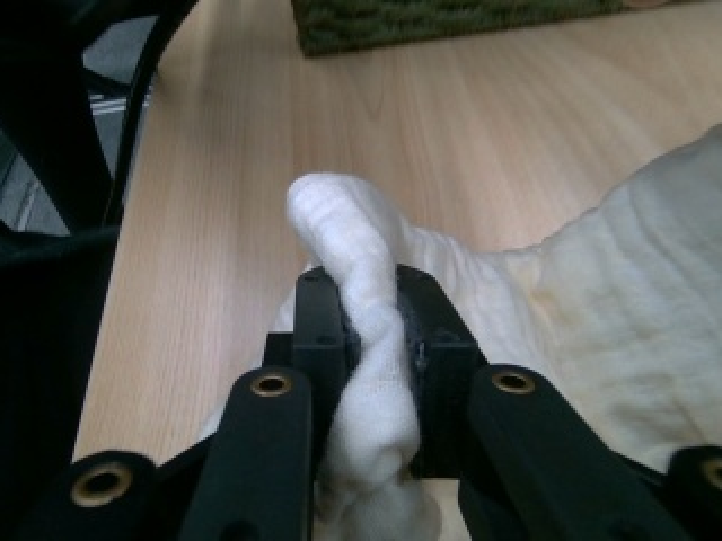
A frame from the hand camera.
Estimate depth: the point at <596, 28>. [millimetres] 270
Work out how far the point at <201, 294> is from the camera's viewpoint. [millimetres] 192
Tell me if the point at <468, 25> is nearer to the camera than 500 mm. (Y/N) Y
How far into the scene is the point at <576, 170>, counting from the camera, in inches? 8.5
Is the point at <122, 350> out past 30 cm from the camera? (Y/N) N
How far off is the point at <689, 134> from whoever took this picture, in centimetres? 22.2
